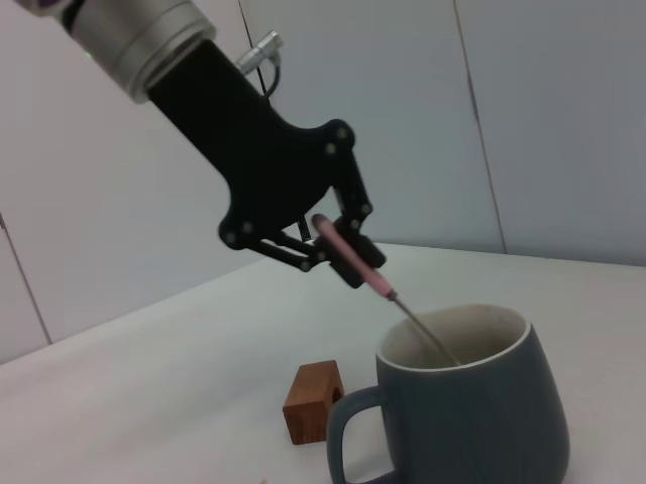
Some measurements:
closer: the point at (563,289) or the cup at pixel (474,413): The cup at pixel (474,413)
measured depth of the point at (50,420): 0.568 m
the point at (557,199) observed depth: 0.626 m
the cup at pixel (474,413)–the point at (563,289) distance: 0.316 m
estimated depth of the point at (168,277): 0.915 m
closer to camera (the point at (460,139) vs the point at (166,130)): The point at (460,139)
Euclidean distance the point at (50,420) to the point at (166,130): 0.466 m
